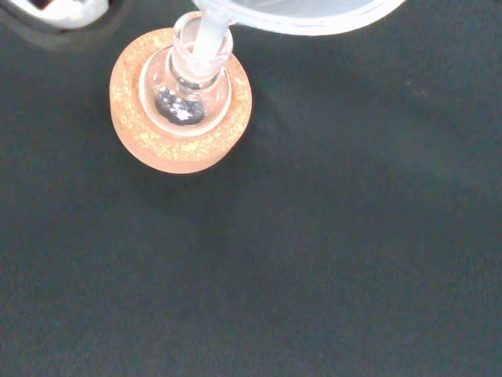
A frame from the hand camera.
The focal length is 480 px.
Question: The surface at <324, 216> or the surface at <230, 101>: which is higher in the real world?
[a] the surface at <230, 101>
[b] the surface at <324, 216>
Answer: a

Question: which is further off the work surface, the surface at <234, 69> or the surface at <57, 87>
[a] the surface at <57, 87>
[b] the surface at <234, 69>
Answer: b

